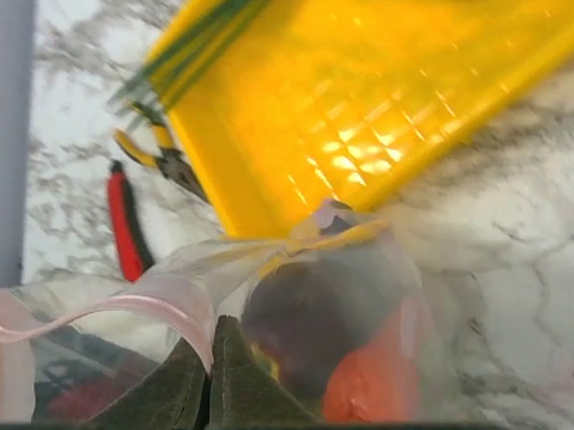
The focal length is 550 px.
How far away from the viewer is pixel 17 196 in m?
0.799

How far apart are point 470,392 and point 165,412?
37.4 cm

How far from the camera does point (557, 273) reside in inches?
14.85

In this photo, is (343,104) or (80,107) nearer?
(343,104)

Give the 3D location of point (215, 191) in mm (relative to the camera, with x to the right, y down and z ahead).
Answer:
(-60, -19, 461)

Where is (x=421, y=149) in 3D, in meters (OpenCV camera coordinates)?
(0.087, -0.042, 0.374)

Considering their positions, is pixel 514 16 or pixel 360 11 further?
pixel 360 11

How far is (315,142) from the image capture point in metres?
0.482

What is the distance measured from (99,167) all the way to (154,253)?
14.0 centimetres

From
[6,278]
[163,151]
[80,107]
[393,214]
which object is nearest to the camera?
[393,214]

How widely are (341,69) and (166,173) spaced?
214 millimetres

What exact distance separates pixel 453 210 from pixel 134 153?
0.350m

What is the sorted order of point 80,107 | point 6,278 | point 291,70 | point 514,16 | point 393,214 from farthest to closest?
point 6,278
point 80,107
point 291,70
point 393,214
point 514,16

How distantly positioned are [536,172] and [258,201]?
0.715 ft

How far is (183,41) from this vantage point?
497 mm

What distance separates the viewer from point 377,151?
1.475ft

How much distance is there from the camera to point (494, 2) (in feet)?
1.320

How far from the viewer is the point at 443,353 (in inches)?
16.40

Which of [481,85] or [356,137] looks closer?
[481,85]

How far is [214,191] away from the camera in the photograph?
1.513ft

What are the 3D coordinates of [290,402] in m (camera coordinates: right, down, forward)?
(0.001, 0.030, 0.086)

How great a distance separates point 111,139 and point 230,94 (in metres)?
0.188

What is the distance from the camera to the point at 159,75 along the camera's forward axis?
1.669 feet
